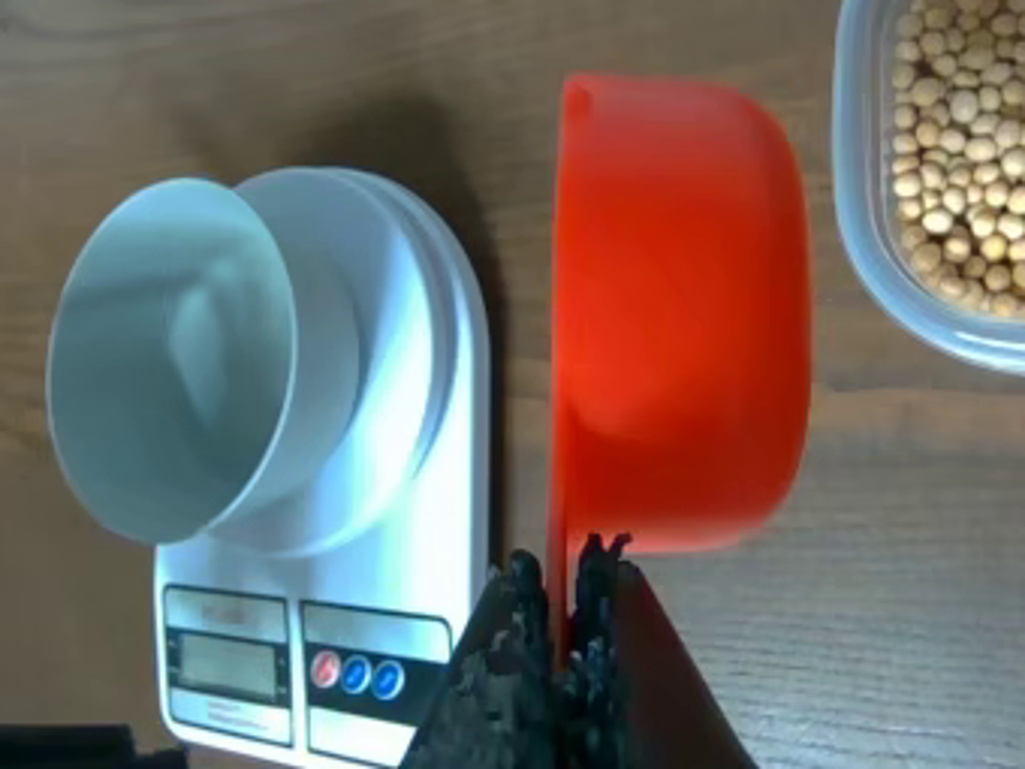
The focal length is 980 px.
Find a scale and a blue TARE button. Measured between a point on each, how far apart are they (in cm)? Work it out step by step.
Scale: pixel (321, 595), depth ≈ 35.2 cm
Blue TARE button: pixel (354, 686), depth ≈ 34.4 cm
Offset in the image plane ≈ 3.3 cm
Depth offset = 35.2 - 34.4 = 0.8 cm
Distance = sqrt(offset in the image plane^2 + depth offset^2) = sqrt(3.3^2 + 0.8^2) = 3.4 cm
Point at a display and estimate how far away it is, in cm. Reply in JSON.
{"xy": [233, 664], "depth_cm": 37.2}
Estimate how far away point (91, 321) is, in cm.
35.3
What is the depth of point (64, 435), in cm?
34.1
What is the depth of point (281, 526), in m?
0.343
